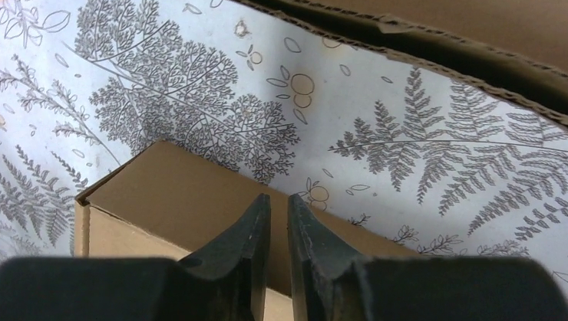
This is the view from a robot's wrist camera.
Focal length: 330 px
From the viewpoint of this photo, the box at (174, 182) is 16.4 cm away.
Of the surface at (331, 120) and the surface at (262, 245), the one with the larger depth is the surface at (331, 120).
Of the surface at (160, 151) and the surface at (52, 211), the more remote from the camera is the surface at (52, 211).
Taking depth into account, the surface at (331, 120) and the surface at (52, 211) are 22.1 cm apart.
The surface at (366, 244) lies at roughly 17.5 cm from the camera.
